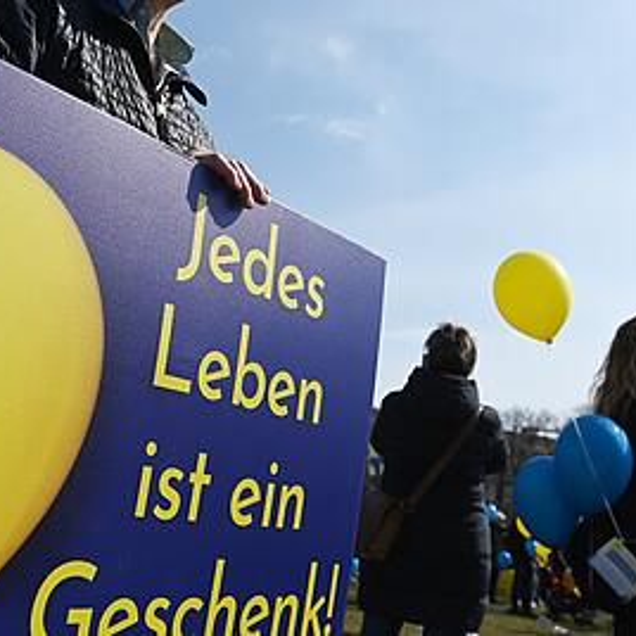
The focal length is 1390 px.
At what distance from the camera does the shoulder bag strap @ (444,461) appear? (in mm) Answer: 4306 mm or so.
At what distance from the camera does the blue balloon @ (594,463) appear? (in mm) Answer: 4103 mm or so.
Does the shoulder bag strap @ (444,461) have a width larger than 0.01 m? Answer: Yep
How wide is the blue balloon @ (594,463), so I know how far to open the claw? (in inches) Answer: 11.5 in, roughly.
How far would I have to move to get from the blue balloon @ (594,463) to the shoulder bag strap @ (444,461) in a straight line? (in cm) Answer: Straight line: 46.1 cm.
